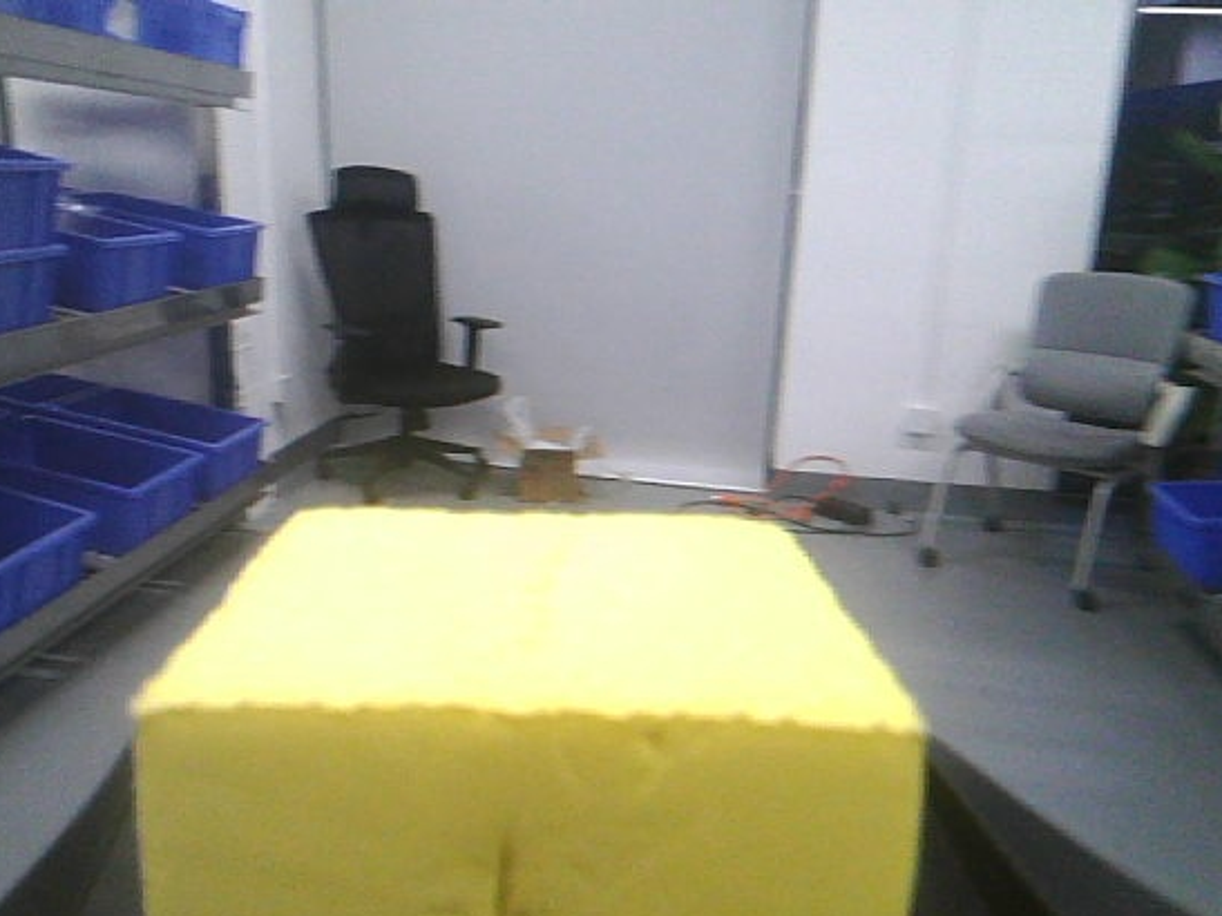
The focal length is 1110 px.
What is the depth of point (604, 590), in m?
0.091
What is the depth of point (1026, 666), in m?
2.484
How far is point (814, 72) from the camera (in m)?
3.530
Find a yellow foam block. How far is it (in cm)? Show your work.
Location: (526, 740)
Edge pixels: (135, 788), (921, 788)
Size in pixels = 921 − 135 = 786 px
Physical size ≈ 5.2 cm
Depth = focal length × physical size ÷ size in pixels = 1110 × 5.2 ÷ 786 = 7.3 cm
